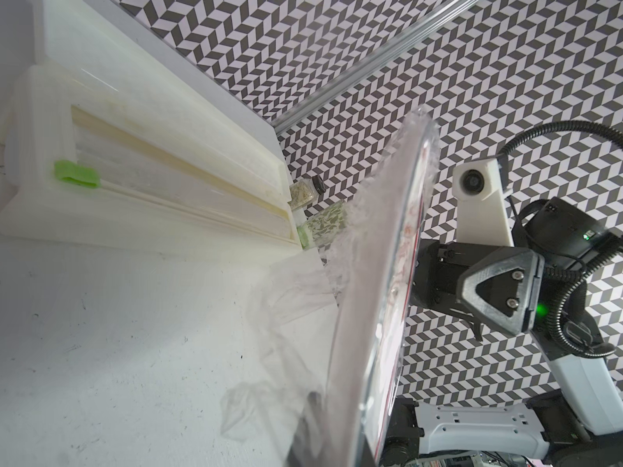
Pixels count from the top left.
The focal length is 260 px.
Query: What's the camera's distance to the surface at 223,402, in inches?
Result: 12.1 in
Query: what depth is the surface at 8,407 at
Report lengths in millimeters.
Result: 161 mm
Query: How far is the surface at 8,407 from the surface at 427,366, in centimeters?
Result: 85.4 cm
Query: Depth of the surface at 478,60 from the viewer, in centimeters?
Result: 69.7 cm
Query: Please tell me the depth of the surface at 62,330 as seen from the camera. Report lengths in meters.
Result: 0.200 m
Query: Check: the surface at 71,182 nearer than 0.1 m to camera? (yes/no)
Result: No
